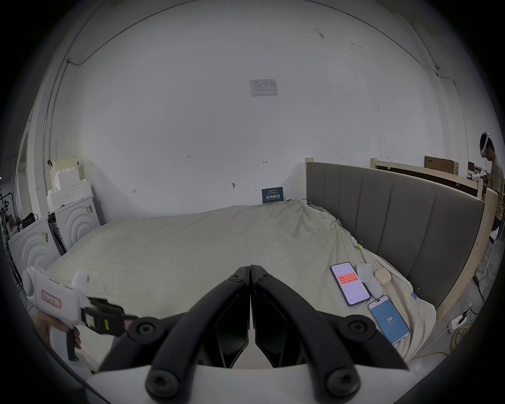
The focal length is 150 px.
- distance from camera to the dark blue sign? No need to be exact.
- 1235 millimetres
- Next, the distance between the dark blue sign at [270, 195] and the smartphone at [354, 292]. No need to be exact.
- 987 millimetres
